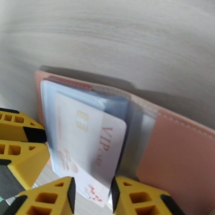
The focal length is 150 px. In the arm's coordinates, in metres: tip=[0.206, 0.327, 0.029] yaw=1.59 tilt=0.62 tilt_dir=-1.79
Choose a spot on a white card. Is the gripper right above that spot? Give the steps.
White card: pixel (89, 141)
Where the gripper would land: (103, 179)
Error right in the picture ≈ -0.011 m
Error up in the picture ≈ 0.026 m
Picture right, in the arm's axes = (cos(yaw), sin(yaw)) = (cos(1.59), sin(1.59)) = (-0.019, 1.000)
Picture up, in the arm's axes = (-sin(yaw), cos(yaw)) = (-1.000, -0.019)
Move = error right × picture right + error up × picture up = -0.011 × (-0.019, 1.000) + 0.026 × (-1.000, -0.019) = (-0.026, -0.011) m
Target = tip + move = (0.206, 0.327) + (-0.026, -0.011) = (0.180, 0.316) m
Distance to move = √((-0.026)² + (-0.011)²) = 0.028 m
Lined up (within 0.02 m)? 0.028 ≥ 0.02, so no
